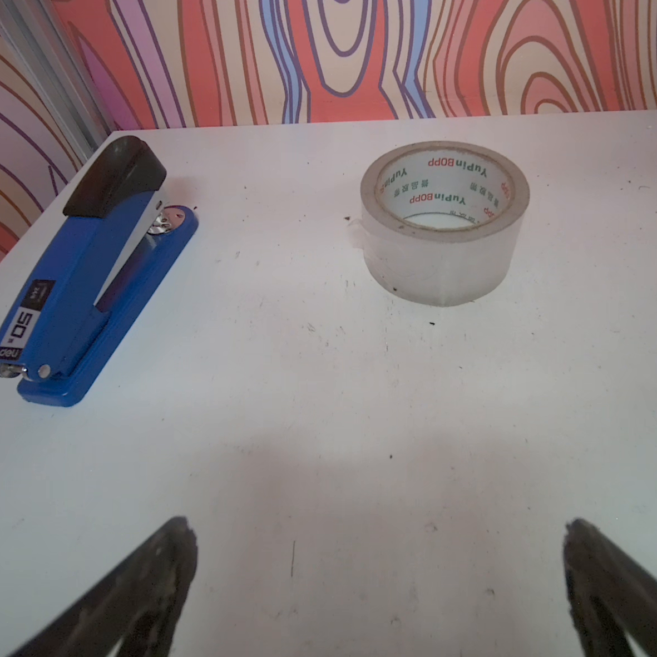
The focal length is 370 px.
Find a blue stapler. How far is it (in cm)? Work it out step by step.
Pixel: (90, 271)
Edges: (21, 376), (162, 165)
Apparent size = √((162 − 21)² + (376 − 165)²) = 254 px
Actual size ≈ 13.9 cm
Distance from the camera = focal length × actual size ÷ apparent size = 370 × 13.9 ÷ 254 = 20.2 cm
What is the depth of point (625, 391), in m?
0.18
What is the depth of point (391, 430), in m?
0.18
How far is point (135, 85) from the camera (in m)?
0.38
